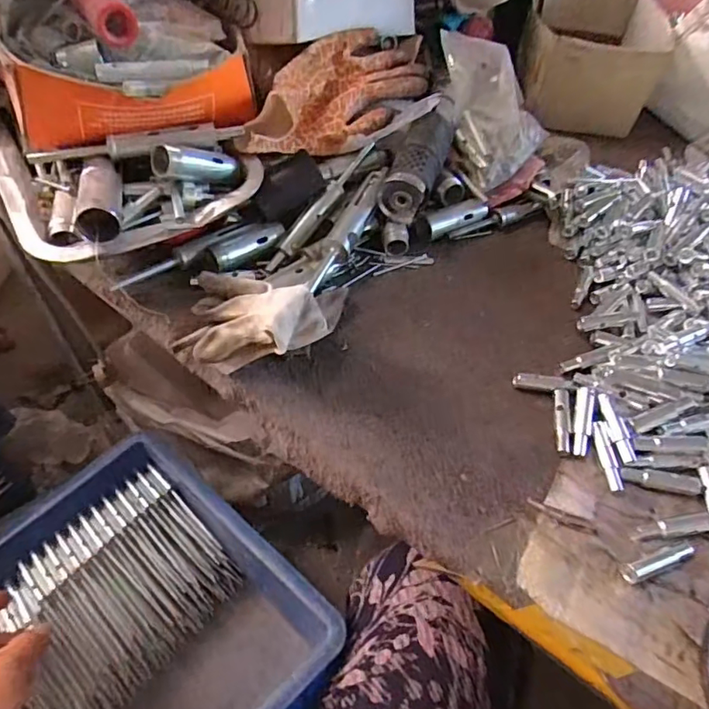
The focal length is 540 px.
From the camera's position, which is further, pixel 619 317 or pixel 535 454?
pixel 619 317

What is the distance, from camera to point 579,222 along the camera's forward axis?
0.497 meters

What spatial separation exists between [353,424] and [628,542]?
0.622 feet

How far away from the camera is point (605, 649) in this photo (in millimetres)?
295

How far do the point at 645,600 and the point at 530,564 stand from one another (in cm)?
7.1

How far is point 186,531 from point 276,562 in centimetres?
14.9

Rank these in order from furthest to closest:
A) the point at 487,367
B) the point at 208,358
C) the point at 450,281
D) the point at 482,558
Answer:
the point at 450,281, the point at 487,367, the point at 208,358, the point at 482,558

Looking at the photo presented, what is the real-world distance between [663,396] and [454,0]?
459mm

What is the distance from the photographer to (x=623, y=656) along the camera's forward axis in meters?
0.297

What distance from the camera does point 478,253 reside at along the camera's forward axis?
1.615 ft

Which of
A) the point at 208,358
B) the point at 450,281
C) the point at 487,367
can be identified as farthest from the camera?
the point at 450,281

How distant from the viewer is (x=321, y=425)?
0.366 metres

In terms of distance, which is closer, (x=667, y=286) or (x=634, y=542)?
(x=634, y=542)

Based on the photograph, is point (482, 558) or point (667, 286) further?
point (667, 286)

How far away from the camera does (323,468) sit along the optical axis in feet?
1.166

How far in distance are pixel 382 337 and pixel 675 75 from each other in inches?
18.59

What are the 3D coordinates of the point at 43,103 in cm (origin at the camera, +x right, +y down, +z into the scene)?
(-21.9, -17.7, 37.7)

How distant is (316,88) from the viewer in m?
0.470

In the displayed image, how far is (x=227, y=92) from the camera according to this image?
0.429 meters

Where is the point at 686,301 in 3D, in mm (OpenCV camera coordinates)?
(270, -43, 436)

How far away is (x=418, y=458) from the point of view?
360 millimetres

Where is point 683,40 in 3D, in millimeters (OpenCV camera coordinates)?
(350, -334, 570)

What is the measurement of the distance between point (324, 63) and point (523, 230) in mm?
239
